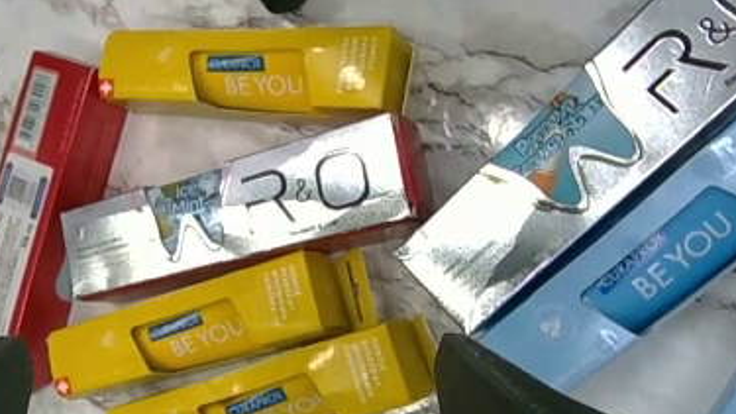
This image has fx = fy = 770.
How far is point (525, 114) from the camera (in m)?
0.336
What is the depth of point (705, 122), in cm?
26.8
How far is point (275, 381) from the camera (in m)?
0.349
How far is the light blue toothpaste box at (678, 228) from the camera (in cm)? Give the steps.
Actual size ≈ 3.9 cm
Opposite edges: (650, 194), (716, 276)
Size in the image = √((716 − 650)² + (276 − 194)²) = 105 px
Distance from the camera = focal length × actual size ÷ size in the image = 770 × 3.9 ÷ 105 = 28.6 cm
